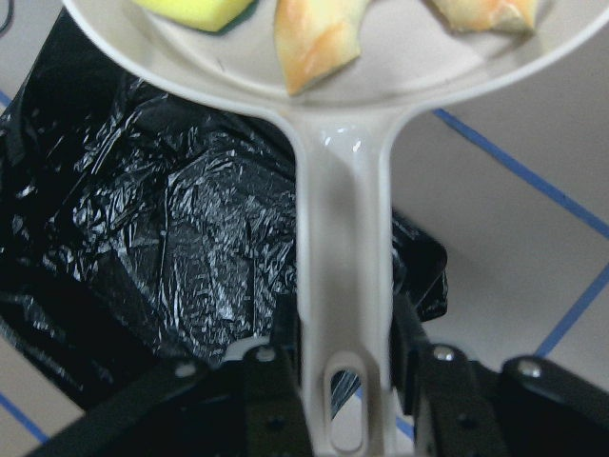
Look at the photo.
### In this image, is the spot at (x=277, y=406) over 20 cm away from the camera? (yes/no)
No.

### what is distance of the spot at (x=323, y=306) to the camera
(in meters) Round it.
~0.14 m.

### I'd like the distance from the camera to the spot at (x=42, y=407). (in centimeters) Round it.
~41 cm.

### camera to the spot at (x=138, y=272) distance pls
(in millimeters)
~372 mm.

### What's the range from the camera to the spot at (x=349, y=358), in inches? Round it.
~6 in.

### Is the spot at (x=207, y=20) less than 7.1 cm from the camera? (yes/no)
No.

